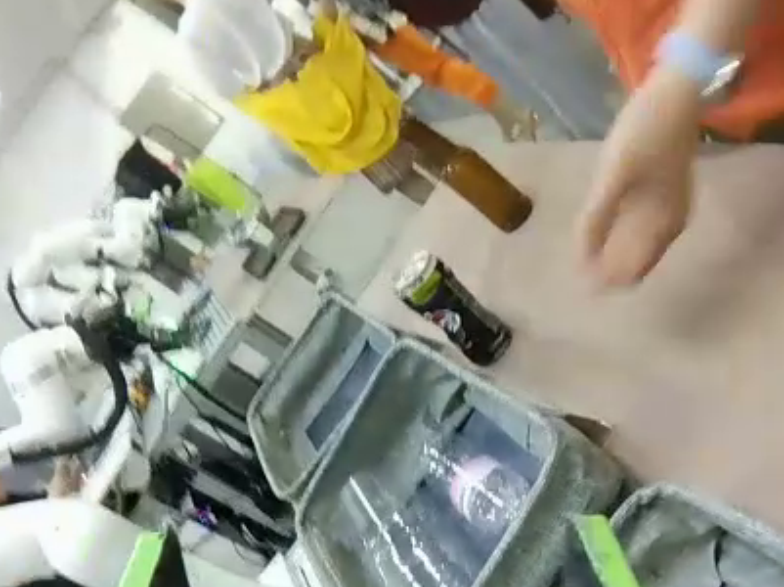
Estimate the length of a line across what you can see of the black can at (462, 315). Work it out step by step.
True size: about 13.8 cm
Endpoints: (405, 266), (504, 352)
Size in pixels = sqrt((504 - 405)^2 + (352 - 266)^2) = 131 px
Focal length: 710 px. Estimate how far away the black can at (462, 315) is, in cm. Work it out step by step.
Distance = focal length * true size / size in pixels = 710 * 13.8 / 131 = 74.8 cm
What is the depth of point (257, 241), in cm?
247.1
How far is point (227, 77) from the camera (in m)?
2.390
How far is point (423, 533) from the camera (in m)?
0.617
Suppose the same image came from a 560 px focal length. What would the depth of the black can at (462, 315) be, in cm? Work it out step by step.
Distance = focal length * true size / size in pixels = 560 * 13.8 / 131 = 59.0 cm
